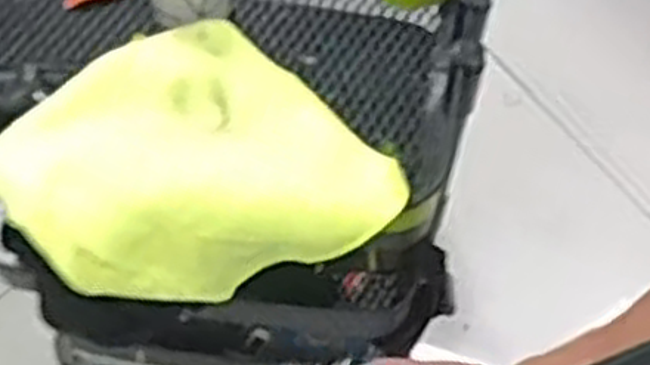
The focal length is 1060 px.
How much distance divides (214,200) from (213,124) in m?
0.061

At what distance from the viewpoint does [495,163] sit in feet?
5.134

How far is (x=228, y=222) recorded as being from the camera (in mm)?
696

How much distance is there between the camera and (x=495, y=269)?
1575 mm

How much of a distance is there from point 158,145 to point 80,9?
21.3 cm

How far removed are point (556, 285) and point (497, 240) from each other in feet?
0.373

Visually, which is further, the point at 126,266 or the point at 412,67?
the point at 412,67

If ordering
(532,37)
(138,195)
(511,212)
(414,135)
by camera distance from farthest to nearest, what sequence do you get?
(532,37) > (511,212) > (414,135) > (138,195)

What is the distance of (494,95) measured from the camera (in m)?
1.568

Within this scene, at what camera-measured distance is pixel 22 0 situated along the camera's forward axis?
34.24 inches

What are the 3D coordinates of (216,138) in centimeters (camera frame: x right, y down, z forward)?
(-7.3, -3.0, 72.5)

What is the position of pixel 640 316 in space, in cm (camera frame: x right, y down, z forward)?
(12.5, 5.4, 41.9)

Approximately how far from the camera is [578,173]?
1579 millimetres

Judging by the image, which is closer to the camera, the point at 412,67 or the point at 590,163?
the point at 412,67

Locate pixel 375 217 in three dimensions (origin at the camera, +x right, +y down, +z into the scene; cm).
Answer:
(3.3, 2.3, 69.3)

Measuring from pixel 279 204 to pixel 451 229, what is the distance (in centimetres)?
88.9

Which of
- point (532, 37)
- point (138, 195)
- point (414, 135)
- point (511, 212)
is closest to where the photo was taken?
point (138, 195)

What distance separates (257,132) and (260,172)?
1.47 inches

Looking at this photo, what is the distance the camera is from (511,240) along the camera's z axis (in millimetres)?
1578

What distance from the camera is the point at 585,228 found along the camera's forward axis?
5.208 feet

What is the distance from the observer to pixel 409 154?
0.804 m

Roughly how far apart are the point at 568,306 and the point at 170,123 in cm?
100.0
